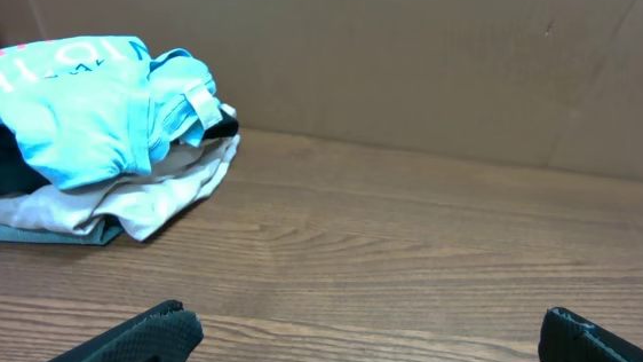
**Question:** How far is the dark fabric seen at (20, 179) displaced sideways from the gripper fingers? Give it in cm. Digits only. Use signs: + is right.
**Answer:** -27.1

**Question:** What is the depth gap between the gripper fingertips and the dark fabric seen at (20, 179), along the approach direction only? Give it in cm. Digits only.
**Answer:** 19.1

